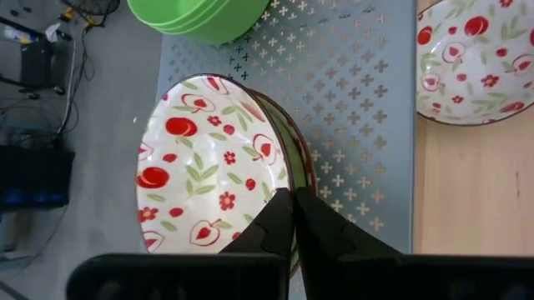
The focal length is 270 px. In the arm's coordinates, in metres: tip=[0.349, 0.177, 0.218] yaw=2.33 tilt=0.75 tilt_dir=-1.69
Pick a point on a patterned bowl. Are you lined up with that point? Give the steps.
Patterned bowl: at (476, 36)
Spot straight below the gripper: (344, 202)
Error right in the image ≈ 0.103 m
Error up in the image ≈ 0.160 m
Image right, in the arm's axes = (cos(yaw), sin(yaw)) = (cos(2.33), sin(2.33)) = (-0.688, 0.725)
Image up, in the arm's axes = (-sin(yaw), cos(yaw)) = (-0.725, -0.688)
Move = error right × image right + error up × image up = 0.103 × (-0.688, 0.725) + 0.160 × (-0.725, -0.688) = (-0.187, -0.035) m
New position = tip + move = (0.349, 0.177) + (-0.187, -0.035) = (0.162, 0.142) m
Distance to move = √((-0.187)² + (-0.035)²) = 0.190 m
Lined up (within 0.02 m)? 0.190 ≥ 0.02, so no
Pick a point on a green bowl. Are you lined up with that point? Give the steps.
Green bowl: at (229, 23)
Spot straight below the gripper: (344, 202)
Error right in the image ≈ -0.071 m
Error up in the image ≈ 0.135 m
Image right, in the arm's axes = (cos(yaw), sin(yaw)) = (cos(2.33), sin(2.33)) = (-0.688, 0.725)
Image up, in the arm's axes = (-sin(yaw), cos(yaw)) = (-0.725, -0.688)
Move = error right × image right + error up × image up = -0.071 × (-0.688, 0.725) + 0.135 × (-0.725, -0.688) = (-0.049, -0.144) m
New position = tip + move = (0.349, 0.177) + (-0.049, -0.144) = (0.300, 0.033) m
Distance to move = √((-0.049)² + (-0.144)²) = 0.152 m
Lined up (within 0.02 m)? 0.152 ≥ 0.02, so no
